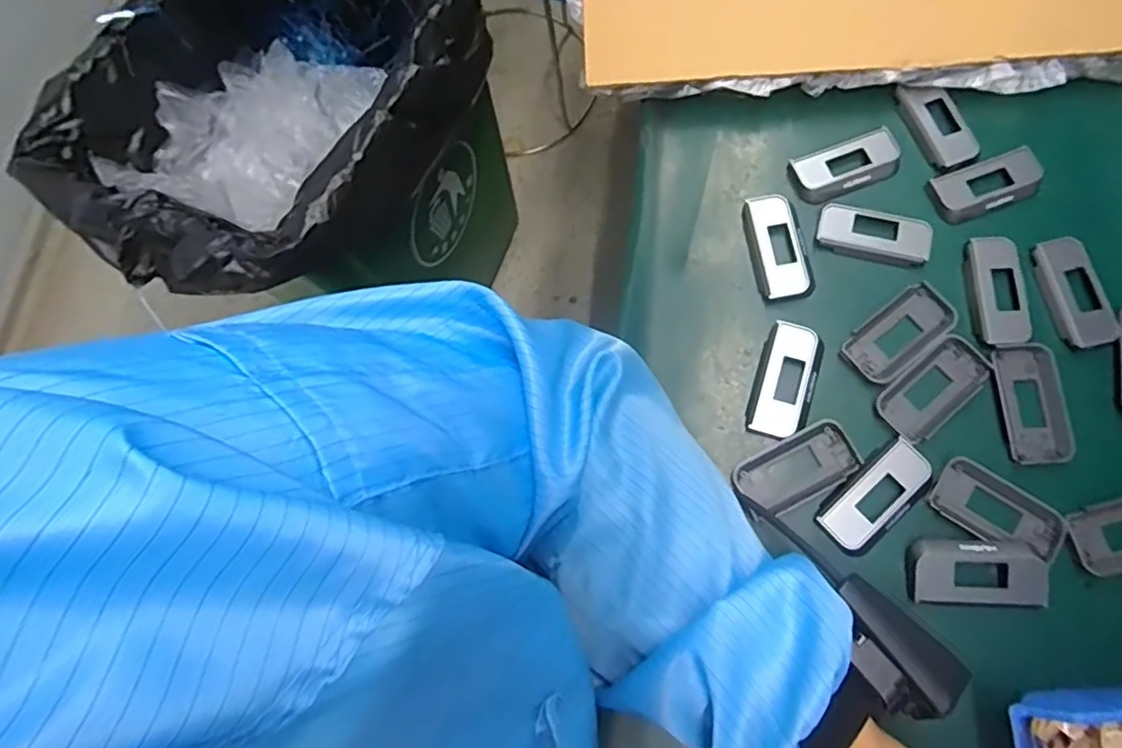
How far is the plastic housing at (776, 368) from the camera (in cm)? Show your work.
Edges: (800, 325), (769, 437)
Physical size ≈ 7.5 cm
Size in pixels = sqrt((800 - 769)^2 + (437 - 325)^2) = 116 px
Focal length ≈ 610 px
Depth = focal length * physical size / size in pixels = 610 * 7.5 / 116 = 39.4 cm
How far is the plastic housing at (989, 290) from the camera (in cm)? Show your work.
Edges: (988, 237), (1009, 346)
Physical size ≈ 7.4 cm
Size in pixels = sqrt((1009 - 988)^2 + (346 - 237)^2) = 111 px
Depth = focal length * physical size / size in pixels = 610 * 7.4 / 111 = 40.7 cm
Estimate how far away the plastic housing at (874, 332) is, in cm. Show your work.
Edges: (856, 370), (941, 296)
Physical size ≈ 7.4 cm
Size in pixels = sqrt((941 - 856)^2 + (370 - 296)^2) = 113 px
Depth = focal length * physical size / size in pixels = 610 * 7.4 / 113 = 39.9 cm
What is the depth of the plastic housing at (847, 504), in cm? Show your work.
Edges: (833, 539), (921, 454)
Physical size ≈ 7.5 cm
Size in pixels = sqrt((921 - 833)^2 + (539 - 454)^2) = 122 px
Depth = focal length * physical size / size in pixels = 610 * 7.5 / 122 = 37.5 cm
